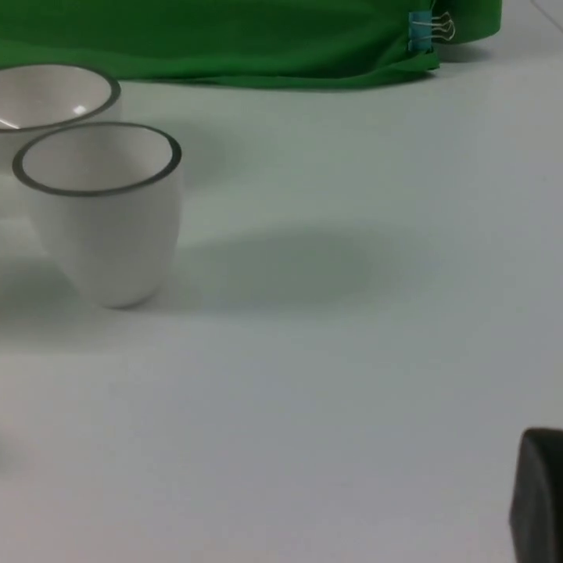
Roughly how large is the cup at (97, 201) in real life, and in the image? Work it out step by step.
Physical span ≈ 9.4 cm
Endpoints: (97, 123), (97, 303)
Apparent span = 303 - 123 = 180 px
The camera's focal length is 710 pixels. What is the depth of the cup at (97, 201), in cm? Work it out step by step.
Distance = focal length * physical span / apparent span = 710 * 9.4 / 180 = 37.1 cm
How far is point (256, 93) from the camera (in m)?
0.622
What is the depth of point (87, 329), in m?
0.361
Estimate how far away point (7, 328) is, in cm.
36.0
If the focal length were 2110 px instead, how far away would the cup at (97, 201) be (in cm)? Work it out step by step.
Distance = focal length * physical span / apparent span = 2110 * 9.4 / 180 = 110.2 cm
